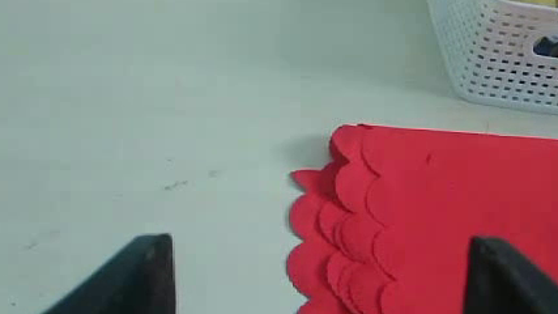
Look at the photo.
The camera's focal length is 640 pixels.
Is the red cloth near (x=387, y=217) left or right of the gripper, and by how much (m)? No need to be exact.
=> Right: 0.04 m.
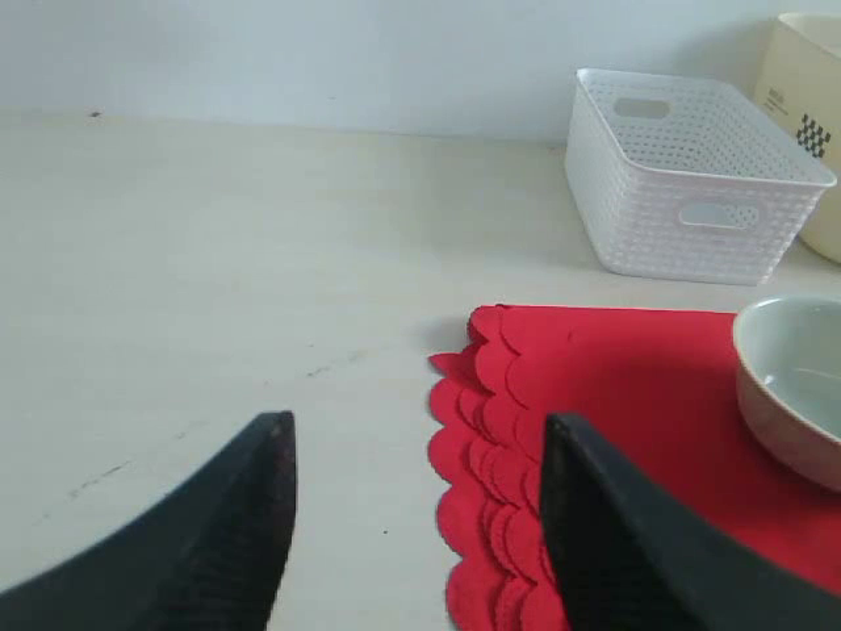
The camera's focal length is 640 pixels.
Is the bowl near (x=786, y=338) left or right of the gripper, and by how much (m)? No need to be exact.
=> Right: 0.21 m.
